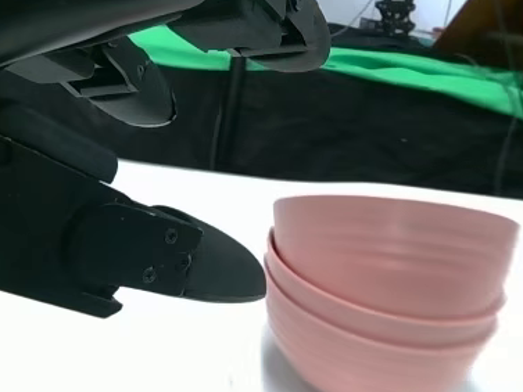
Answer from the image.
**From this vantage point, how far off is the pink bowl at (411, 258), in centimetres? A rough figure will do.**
approximately 23 centimetres

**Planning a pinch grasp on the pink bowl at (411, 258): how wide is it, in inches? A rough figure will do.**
approximately 2 inches

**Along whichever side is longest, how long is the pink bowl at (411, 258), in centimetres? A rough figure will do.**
approximately 10 centimetres

